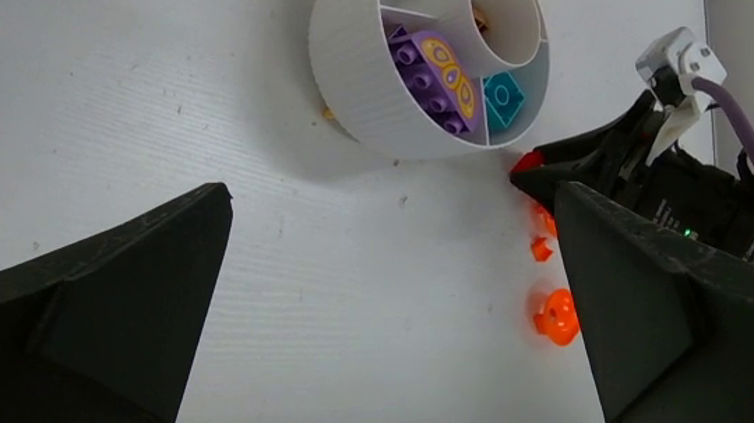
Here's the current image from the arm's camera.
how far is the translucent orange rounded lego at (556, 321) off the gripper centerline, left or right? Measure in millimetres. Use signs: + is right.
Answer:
128
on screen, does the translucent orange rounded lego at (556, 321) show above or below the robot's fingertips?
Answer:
below
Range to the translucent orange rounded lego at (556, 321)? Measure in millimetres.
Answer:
454
